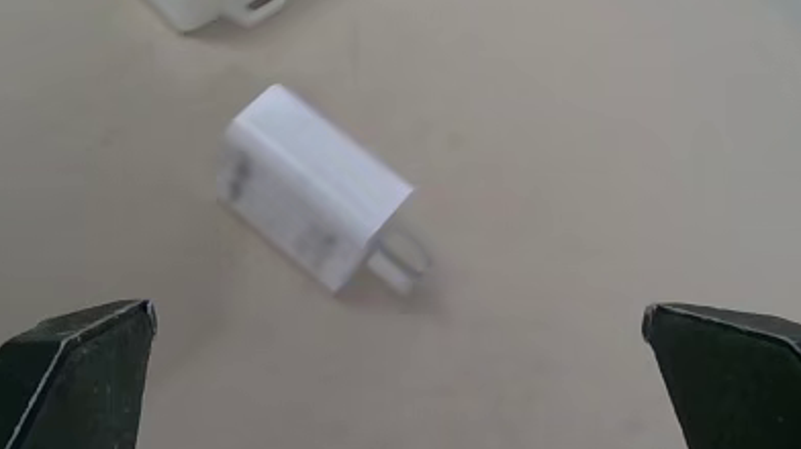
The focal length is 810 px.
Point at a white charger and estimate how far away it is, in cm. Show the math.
Position in the image: (299, 178)
Opposite edges: (284, 252), (366, 151)
Size in pixels = √((366 - 284)² + (252 - 151)²) = 130 px
Real size ≈ 3.6 cm
Distance = focal length · real size / size in pixels = 810 · 3.6 / 130 = 22.4 cm
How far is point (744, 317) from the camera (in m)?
0.088
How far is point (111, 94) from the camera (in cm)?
23.0
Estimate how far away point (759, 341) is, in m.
0.078
